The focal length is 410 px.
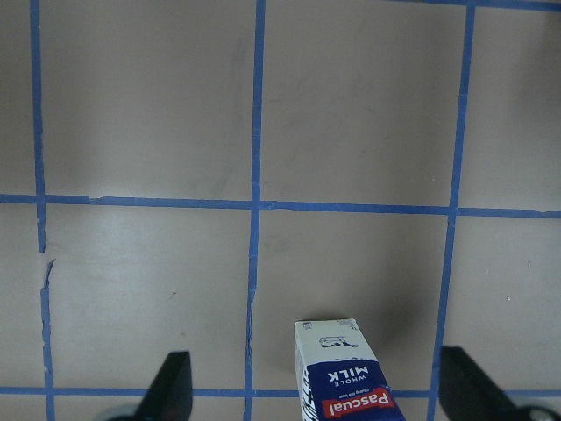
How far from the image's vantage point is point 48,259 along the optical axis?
473 mm

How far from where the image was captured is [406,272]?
1.629ft

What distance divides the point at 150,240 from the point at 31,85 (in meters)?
0.214

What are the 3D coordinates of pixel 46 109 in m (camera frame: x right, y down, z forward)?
(-0.265, -0.110, 0.449)

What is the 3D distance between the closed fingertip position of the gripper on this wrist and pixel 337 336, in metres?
0.301

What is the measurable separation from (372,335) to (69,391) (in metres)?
0.382

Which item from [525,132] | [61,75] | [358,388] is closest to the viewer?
[358,388]

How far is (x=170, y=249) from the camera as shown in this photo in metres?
0.478

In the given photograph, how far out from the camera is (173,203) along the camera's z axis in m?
0.471

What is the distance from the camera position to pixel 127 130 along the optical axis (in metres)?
0.456

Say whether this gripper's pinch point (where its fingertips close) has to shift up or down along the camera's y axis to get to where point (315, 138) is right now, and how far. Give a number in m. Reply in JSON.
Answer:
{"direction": "up", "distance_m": 0.141}

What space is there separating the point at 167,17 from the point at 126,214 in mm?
224

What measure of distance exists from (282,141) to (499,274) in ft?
1.031

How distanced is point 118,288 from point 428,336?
0.385 metres

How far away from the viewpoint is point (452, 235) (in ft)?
1.616

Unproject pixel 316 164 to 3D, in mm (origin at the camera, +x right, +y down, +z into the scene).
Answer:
(36, -51, 472)

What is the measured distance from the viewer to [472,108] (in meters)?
0.471

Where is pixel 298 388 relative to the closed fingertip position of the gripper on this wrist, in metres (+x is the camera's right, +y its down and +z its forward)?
(0.005, 0.165, 0.345)

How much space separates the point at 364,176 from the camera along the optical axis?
477 millimetres

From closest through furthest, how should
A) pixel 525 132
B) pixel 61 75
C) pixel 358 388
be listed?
pixel 358 388
pixel 61 75
pixel 525 132

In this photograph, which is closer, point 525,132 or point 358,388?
point 358,388

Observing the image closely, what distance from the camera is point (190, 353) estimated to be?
1.634 feet

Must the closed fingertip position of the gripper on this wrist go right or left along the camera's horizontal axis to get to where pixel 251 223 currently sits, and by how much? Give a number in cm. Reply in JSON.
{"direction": "left", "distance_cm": 5.2}

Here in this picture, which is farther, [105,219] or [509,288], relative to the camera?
[509,288]

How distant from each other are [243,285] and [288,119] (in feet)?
0.668

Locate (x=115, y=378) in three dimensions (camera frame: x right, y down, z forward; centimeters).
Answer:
(-21.0, 21.0, 49.8)
